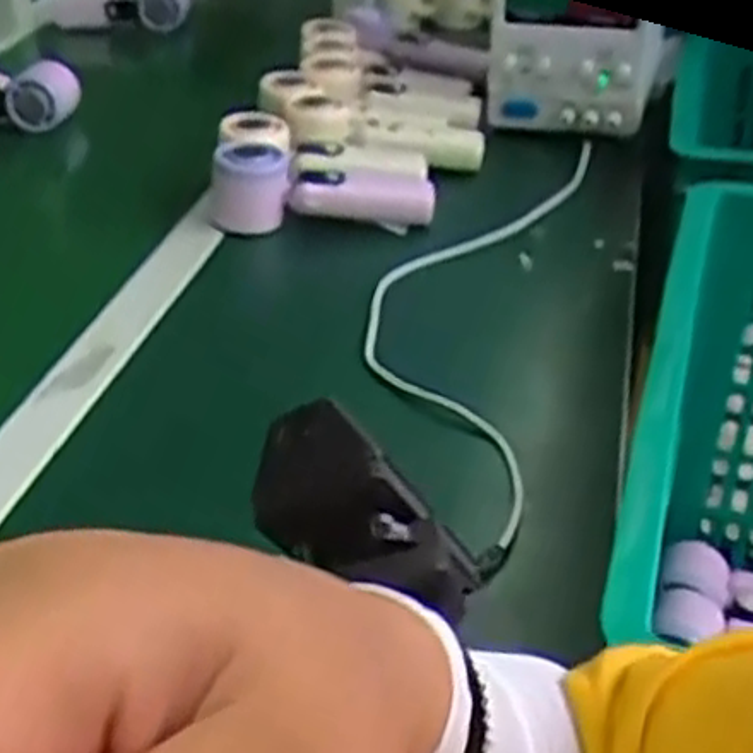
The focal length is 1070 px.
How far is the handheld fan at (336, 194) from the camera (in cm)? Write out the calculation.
Opposite edges: (210, 187), (434, 187)
Real size ≈ 18.0 cm
Size in pixels = 434 - 210 = 224 px
Distance from the camera = focal length · real size / size in pixels = 1070 · 18.0 / 224 = 86.0 cm
